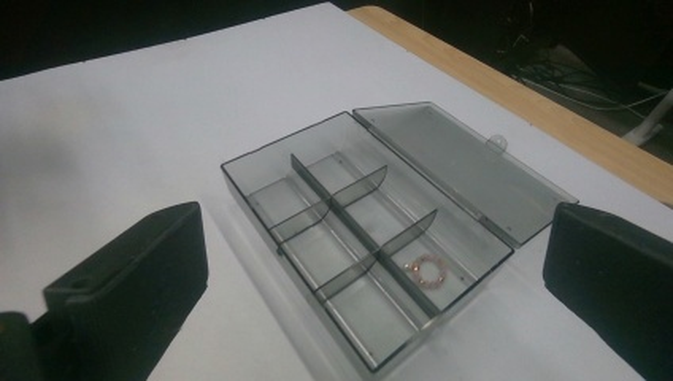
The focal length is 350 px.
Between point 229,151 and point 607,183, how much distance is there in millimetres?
364

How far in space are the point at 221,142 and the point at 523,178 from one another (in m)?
0.296

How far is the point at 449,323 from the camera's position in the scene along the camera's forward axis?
23.5 centimetres

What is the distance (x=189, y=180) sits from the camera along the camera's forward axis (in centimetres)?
31.3

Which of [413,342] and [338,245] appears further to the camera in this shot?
[338,245]

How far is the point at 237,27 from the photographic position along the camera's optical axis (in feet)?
1.710

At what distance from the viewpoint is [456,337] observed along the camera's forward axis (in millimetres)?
229

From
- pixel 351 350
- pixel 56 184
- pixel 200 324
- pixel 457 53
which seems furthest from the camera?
pixel 457 53

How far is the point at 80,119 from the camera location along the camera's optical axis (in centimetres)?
36.3

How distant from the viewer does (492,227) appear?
0.766 feet

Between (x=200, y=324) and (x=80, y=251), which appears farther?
(x=80, y=251)

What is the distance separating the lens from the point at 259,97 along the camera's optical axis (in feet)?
1.319

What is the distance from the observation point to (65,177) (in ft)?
1.019

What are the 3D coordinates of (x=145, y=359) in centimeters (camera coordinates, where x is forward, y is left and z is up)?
(6.4, 3.5, -3.1)

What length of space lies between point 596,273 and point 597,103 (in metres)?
1.869

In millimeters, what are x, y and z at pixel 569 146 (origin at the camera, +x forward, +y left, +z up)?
(373, -254, 47)

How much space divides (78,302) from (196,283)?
0.032 meters
